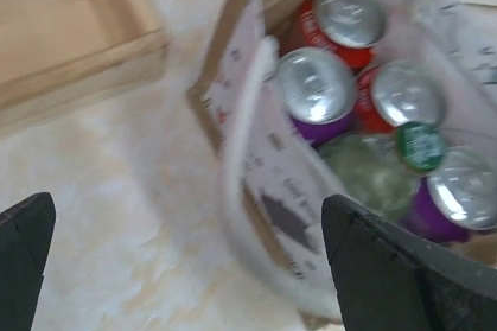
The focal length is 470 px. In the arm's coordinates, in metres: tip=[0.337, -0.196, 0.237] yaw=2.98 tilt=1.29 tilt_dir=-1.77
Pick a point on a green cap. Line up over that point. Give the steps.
Green cap: pixel (422, 147)
Where the gripper would land: (157, 291)
Gap right in the picture ≈ 0.122 m
Gap up in the picture ≈ 0.049 m
Picture right, in the arm's axes = (cos(yaw), sin(yaw)) = (cos(2.98), sin(2.98)) = (-0.987, 0.161)
Picture up, in the arm's axes = (-sin(yaw), cos(yaw)) = (-0.161, -0.987)
Move = gap right × picture right + gap up × picture up = 0.122 × (-0.987, 0.161) + 0.049 × (-0.161, -0.987) = (-0.128, -0.029) m
Goal = tip + move = (0.337, -0.196) + (-0.128, -0.029) = (0.209, -0.225) m
Length of the move = √((-0.128)² + (-0.029)²) = 0.131 m
Lined up to begin with (within 0.02 m)? 0.131 ≥ 0.02, so no
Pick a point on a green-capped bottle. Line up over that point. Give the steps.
Green-capped bottle: pixel (381, 170)
Where the gripper would land: (157, 291)
Gap right in the picture ≈ 0.119 m
Gap up in the picture ≈ 0.052 m
Picture right, in the arm's axes = (cos(yaw), sin(yaw)) = (cos(2.98), sin(2.98)) = (-0.987, 0.161)
Picture up, in the arm's axes = (-sin(yaw), cos(yaw)) = (-0.161, -0.987)
Move = gap right × picture right + gap up × picture up = 0.119 × (-0.987, 0.161) + 0.052 × (-0.161, -0.987) = (-0.126, -0.032) m
Goal = tip + move = (0.337, -0.196) + (-0.126, -0.032) = (0.211, -0.228) m
Length of the move = √((-0.126)² + (-0.032)²) = 0.130 m
Lined up to begin with (within 0.02 m)? 0.130 ≥ 0.02, so no
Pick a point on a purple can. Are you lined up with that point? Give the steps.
Purple can: pixel (317, 84)
Where the gripper would land: (157, 291)
Gap right in the picture ≈ 0.094 m
Gap up in the picture ≈ 0.115 m
Picture right, in the arm's axes = (cos(yaw), sin(yaw)) = (cos(2.98), sin(2.98)) = (-0.987, 0.161)
Picture up, in the arm's axes = (-sin(yaw), cos(yaw)) = (-0.161, -0.987)
Move = gap right × picture right + gap up × picture up = 0.094 × (-0.987, 0.161) + 0.115 × (-0.161, -0.987) = (-0.111, -0.098) m
Goal = tip + move = (0.337, -0.196) + (-0.111, -0.098) = (0.226, -0.294) m
Length of the move = √((-0.111)² + (-0.098)²) = 0.148 m
Lined up (within 0.02 m)? 0.148 ≥ 0.02, so no
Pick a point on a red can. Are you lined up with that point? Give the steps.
Red can: pixel (343, 21)
Where the gripper would land: (157, 291)
Gap right in the picture ≈ 0.117 m
Gap up in the picture ≈ 0.165 m
Picture right, in the arm's axes = (cos(yaw), sin(yaw)) = (cos(2.98), sin(2.98)) = (-0.987, 0.161)
Picture up, in the arm's axes = (-sin(yaw), cos(yaw)) = (-0.161, -0.987)
Move = gap right × picture right + gap up × picture up = 0.117 × (-0.987, 0.161) + 0.165 × (-0.161, -0.987) = (-0.142, -0.144) m
Goal = tip + move = (0.337, -0.196) + (-0.142, -0.144) = (0.195, -0.340) m
Length of the move = √((-0.142)² + (-0.144)²) = 0.202 m
Lined up (within 0.02 m)? 0.202 ≥ 0.02, so no
